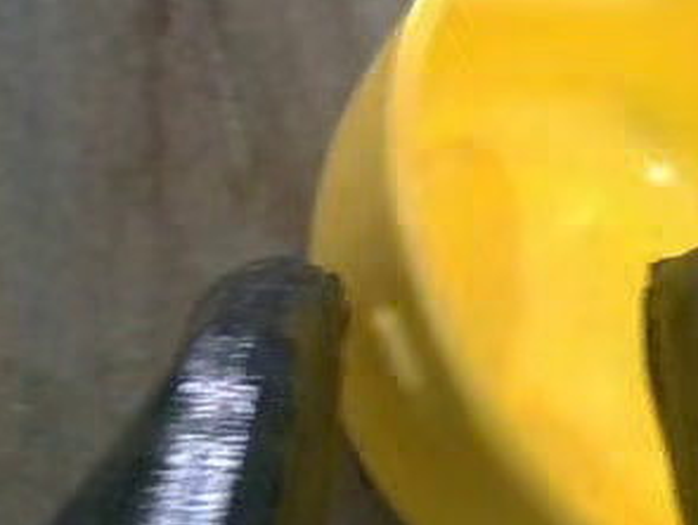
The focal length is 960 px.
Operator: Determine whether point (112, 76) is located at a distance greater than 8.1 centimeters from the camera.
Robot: Yes
